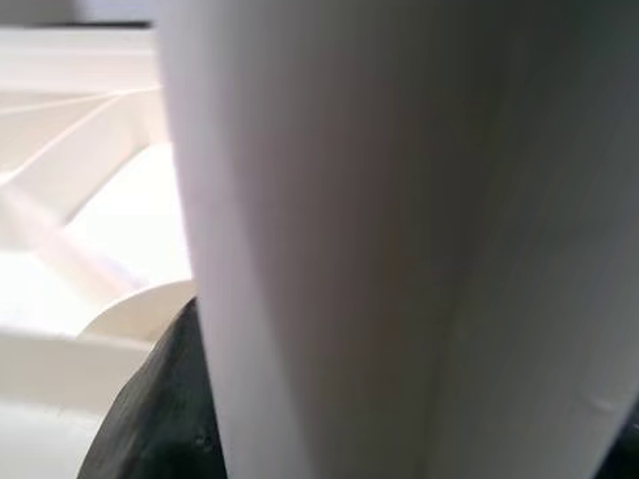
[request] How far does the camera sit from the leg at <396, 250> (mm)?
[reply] 50 mm
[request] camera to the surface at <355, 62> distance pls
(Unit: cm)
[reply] 4.6 cm
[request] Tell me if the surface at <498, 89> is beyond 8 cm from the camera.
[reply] nope
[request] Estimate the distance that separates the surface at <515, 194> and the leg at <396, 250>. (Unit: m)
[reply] 0.012 m
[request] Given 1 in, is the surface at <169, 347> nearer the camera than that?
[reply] nope
